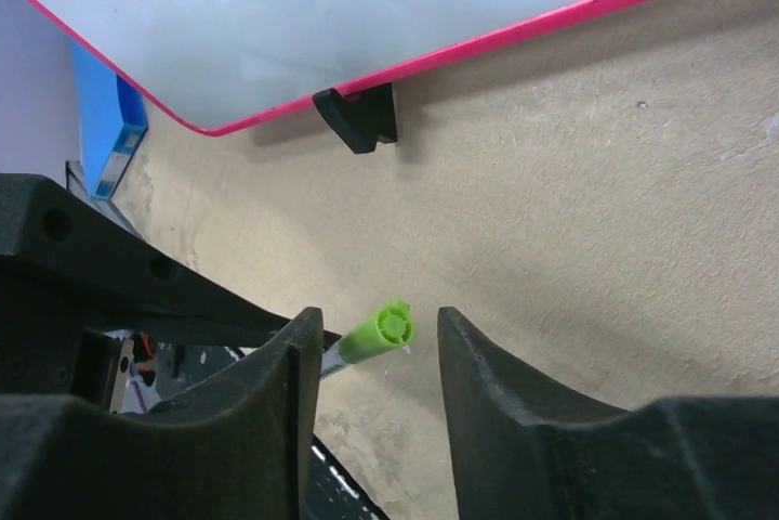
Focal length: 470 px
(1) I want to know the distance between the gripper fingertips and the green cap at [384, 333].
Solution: 2.1 cm
